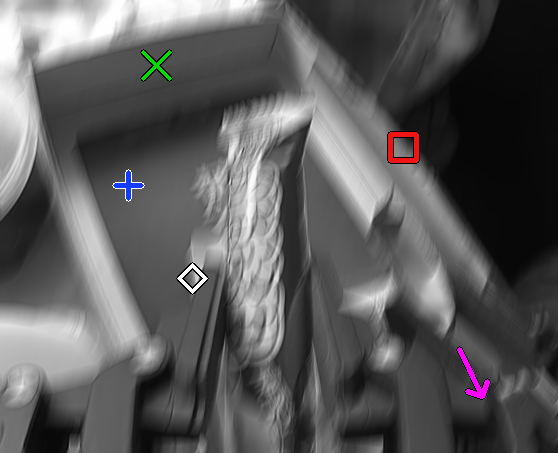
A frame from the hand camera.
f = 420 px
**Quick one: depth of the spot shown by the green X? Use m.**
0.204

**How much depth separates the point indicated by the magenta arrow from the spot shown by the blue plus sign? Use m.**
0.115

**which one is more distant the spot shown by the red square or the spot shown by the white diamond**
spot shown by the red square

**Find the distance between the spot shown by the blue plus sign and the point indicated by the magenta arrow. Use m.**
0.169

